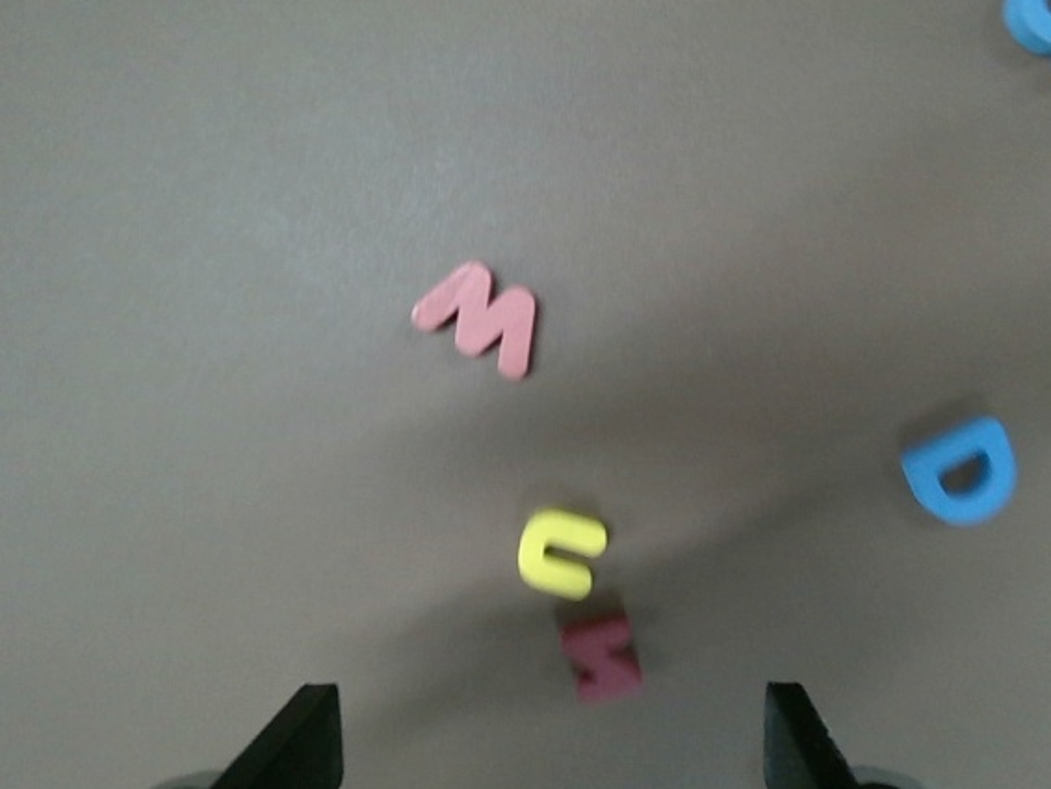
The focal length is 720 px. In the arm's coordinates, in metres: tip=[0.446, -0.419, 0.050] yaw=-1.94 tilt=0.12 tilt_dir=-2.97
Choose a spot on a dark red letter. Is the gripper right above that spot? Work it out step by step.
Dark red letter: at (600, 652)
Where the gripper would land: (554, 590)
Gap right in the image ≈ 0.014 m
Gap up in the image ≈ -0.019 m
Image right, in the arm's axes = (cos(yaw), sin(yaw)) = (cos(-1.94), sin(-1.94)) = (-0.361, -0.933)
Image up, in the arm's axes = (-sin(yaw), cos(yaw)) = (0.933, -0.361)
Move = gap right × image right + gap up × image up = 0.014 × (-0.361, -0.933) + (-0.019) × (0.933, -0.361) = (-0.023, -0.006) m
Target = tip + move = (0.446, -0.419) + (-0.023, -0.006) = (0.423, -0.425) m
Distance to move = √((-0.023)² + (-0.006)²) = 0.024 m
Lined up (within 0.02 m)? 0.024 ≥ 0.02, so no
